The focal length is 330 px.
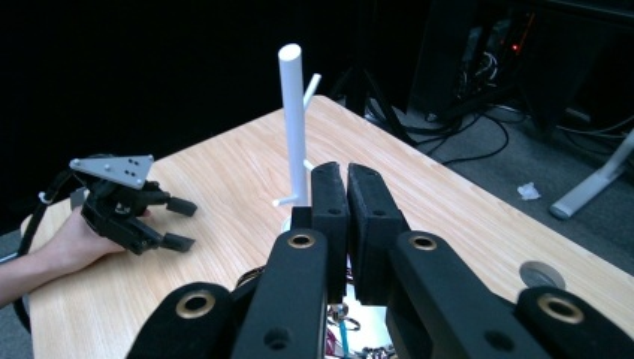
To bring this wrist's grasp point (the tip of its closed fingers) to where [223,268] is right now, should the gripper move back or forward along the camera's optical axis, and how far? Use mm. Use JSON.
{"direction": "forward", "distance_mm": 311}

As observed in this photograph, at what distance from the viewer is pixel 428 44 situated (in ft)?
5.009

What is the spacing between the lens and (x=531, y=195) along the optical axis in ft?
4.482

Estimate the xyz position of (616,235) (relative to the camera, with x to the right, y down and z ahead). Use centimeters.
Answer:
(113.6, 21.3, 122.2)

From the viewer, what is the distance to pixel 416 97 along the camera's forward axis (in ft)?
5.672

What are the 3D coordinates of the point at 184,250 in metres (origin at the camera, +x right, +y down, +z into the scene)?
(-0.176, 0.096, 0.434)

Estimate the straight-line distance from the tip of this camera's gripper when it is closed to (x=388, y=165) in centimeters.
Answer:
46.3

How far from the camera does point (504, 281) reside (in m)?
0.394

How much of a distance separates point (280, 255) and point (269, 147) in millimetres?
552

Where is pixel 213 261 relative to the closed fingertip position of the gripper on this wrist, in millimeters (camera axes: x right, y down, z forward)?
(-146, 102, 319)

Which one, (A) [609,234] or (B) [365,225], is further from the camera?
(A) [609,234]

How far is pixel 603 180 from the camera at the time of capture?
136.6 centimetres

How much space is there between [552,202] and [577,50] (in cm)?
60.3

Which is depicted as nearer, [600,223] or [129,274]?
[129,274]

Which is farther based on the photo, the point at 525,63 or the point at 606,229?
the point at 525,63

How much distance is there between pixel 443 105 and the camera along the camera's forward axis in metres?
1.643

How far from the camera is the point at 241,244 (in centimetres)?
45.0

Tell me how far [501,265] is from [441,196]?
0.130 meters

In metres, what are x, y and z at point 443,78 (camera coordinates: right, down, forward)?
(0.612, -0.486, 1.563)

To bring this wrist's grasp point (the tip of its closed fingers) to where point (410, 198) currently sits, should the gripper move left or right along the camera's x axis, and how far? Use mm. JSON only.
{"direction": "right", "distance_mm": 136}

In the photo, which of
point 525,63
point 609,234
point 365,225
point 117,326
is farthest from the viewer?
point 525,63

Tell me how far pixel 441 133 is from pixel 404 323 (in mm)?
1778

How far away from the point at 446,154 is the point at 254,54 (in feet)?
3.333

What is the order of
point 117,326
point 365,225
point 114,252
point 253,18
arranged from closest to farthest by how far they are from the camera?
point 365,225
point 117,326
point 114,252
point 253,18

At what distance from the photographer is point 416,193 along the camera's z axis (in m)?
0.508

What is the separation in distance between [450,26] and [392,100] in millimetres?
432

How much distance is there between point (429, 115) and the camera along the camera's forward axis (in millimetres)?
1759
